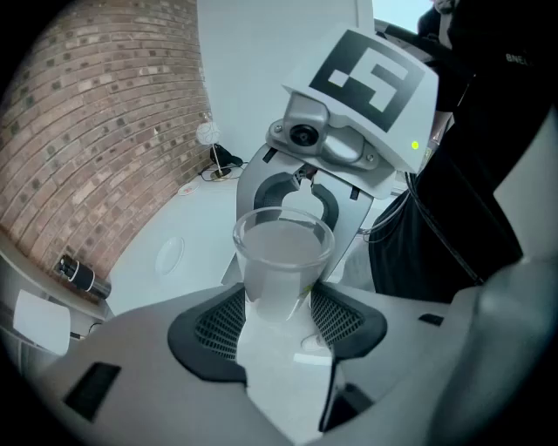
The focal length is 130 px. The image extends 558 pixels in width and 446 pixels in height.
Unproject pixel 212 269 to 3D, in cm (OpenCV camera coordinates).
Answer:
(-22.1, 16.2, 39.3)

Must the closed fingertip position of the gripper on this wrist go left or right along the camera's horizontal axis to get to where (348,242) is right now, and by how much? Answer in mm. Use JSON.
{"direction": "right", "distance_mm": 42}

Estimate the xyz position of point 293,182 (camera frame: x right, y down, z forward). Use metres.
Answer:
(0.012, -0.032, 0.105)

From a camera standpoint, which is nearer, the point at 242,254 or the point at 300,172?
the point at 242,254

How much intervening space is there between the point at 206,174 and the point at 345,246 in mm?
1033

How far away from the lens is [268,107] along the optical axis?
2.355 ft

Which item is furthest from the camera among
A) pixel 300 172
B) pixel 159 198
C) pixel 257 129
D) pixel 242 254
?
pixel 257 129

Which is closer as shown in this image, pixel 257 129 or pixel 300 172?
pixel 300 172

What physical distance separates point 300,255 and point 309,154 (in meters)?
0.070

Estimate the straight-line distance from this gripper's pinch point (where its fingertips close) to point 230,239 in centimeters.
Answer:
41.4

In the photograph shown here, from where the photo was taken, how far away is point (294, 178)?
98 millimetres

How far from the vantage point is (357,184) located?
80 mm

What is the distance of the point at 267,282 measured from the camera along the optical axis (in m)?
0.081

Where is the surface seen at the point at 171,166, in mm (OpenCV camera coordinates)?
(-674, -339, 652)

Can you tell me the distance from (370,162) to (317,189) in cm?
4.0

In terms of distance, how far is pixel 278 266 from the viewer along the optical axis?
2.79 inches

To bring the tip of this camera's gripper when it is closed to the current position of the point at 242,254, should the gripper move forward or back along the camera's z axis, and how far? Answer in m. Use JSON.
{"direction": "back", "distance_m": 0.032}

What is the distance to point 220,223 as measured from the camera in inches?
21.09

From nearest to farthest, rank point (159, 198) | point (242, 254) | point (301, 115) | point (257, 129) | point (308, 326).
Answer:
1. point (301, 115)
2. point (242, 254)
3. point (308, 326)
4. point (159, 198)
5. point (257, 129)

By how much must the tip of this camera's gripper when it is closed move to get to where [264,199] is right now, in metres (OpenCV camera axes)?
(-0.020, -0.071, 0.001)

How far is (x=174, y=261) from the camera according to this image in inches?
15.87

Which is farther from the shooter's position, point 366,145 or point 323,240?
point 323,240

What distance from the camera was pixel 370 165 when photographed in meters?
0.070

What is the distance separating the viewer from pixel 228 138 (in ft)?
2.994

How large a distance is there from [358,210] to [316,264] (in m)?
0.048

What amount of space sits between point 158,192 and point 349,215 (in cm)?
93.5
